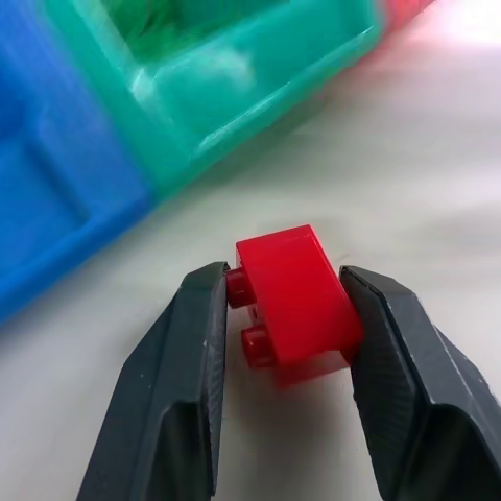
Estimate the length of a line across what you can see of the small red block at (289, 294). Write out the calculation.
Real size ≈ 3.3 cm
Edges: (272, 234), (314, 377)
Size in the image = √((314 − 272)² + (377 − 234)²) = 149 px
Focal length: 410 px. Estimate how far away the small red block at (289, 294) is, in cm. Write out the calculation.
Distance = focal length × real size ÷ size in the image = 410 × 3.3 ÷ 149 = 9.1 cm
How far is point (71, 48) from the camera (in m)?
0.079
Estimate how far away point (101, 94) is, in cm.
8.1
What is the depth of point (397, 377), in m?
0.064
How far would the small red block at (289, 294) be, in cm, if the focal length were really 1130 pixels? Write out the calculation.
Distance = focal length × real size ÷ size in the image = 1130 × 3.3 ÷ 149 = 25.0 cm
